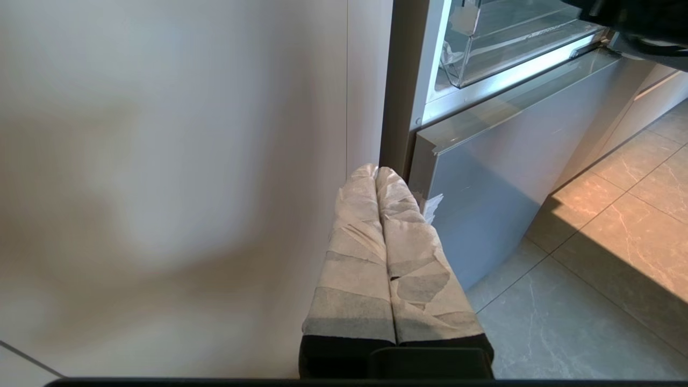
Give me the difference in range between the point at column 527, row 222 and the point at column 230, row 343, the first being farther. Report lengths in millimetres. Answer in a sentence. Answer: The range offset of the point at column 527, row 222 beyond the point at column 230, row 343 is 460 millimeters.
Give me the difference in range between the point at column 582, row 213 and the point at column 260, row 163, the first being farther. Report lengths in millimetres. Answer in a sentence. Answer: The range offset of the point at column 582, row 213 beyond the point at column 260, row 163 is 1043 millimeters.
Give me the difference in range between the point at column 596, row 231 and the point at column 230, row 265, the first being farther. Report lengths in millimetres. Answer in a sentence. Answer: The range offset of the point at column 596, row 231 beyond the point at column 230, row 265 is 896 millimeters.
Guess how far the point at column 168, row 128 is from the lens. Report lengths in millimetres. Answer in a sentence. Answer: In this image, the depth of the point at column 168, row 128 is roughly 343 millimeters.
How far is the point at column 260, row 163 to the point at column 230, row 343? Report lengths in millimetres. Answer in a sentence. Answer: The distance separating the point at column 260, row 163 and the point at column 230, row 343 is roughly 406 millimeters.
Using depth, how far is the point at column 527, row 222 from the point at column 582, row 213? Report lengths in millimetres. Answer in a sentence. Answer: A string stretched from the point at column 527, row 222 to the point at column 582, row 213 would measure 558 millimeters.
